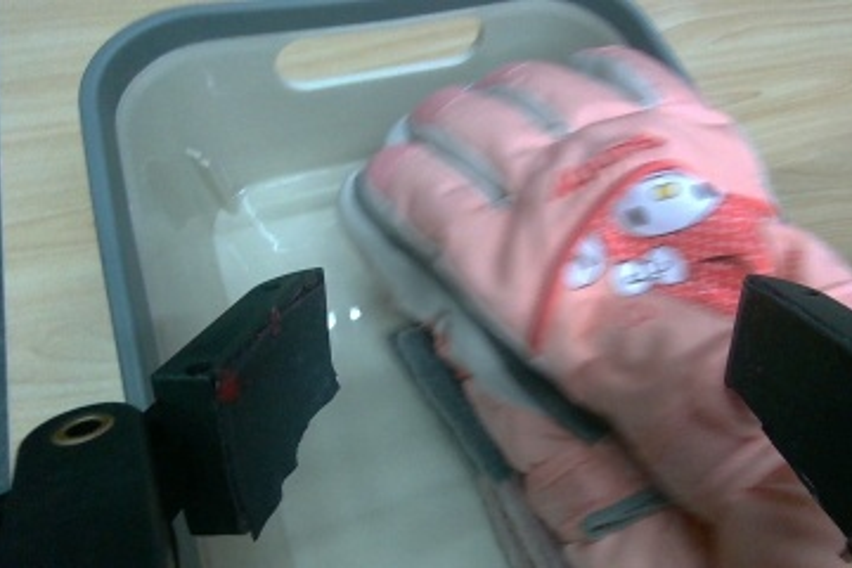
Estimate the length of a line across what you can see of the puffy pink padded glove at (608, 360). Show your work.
Real size ≈ 9.5 cm
Edge pixels: (516, 465), (763, 187)
Apparent size = √((763 - 516)² + (465 - 187)²) = 372 px
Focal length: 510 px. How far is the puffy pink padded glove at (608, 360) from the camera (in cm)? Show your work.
Depth = focal length · real size / apparent size = 510 · 9.5 / 372 = 13.0 cm
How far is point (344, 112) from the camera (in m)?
0.218
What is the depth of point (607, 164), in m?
0.131
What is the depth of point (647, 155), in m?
0.127
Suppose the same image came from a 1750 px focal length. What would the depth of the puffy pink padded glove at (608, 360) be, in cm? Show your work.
Depth = focal length · real size / apparent size = 1750 · 9.5 / 372 = 44.7 cm
